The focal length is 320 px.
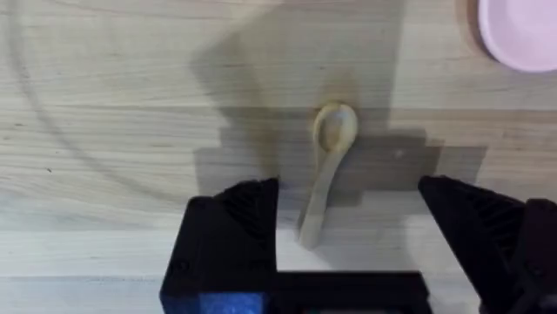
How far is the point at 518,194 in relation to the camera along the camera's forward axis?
21.2 centimetres

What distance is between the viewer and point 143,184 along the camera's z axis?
0.647 ft

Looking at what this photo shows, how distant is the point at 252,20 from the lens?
153 millimetres

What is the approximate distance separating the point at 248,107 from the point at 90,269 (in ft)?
0.56

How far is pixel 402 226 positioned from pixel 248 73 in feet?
0.49

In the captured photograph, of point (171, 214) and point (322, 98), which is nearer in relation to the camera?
point (322, 98)

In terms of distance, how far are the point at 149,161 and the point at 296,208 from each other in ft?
0.32

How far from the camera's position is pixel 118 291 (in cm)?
24.6

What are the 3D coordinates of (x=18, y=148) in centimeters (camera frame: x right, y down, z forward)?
(-14.7, -0.7, 18.2)

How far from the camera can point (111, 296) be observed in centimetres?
24.8

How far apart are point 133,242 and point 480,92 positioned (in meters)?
0.24

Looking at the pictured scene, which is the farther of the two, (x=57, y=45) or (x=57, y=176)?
(x=57, y=176)

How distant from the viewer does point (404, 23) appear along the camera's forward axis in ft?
0.51

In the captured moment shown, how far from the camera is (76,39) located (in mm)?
154

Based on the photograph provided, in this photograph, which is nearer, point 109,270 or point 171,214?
point 171,214

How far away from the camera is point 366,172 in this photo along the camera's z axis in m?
0.20

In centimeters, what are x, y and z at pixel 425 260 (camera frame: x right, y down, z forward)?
(11.3, 7.6, 24.0)

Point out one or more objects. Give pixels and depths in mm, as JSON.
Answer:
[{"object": "pink plate", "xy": [521, 30], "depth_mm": 153}, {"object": "small wooden spoon", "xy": [326, 170], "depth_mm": 195}]
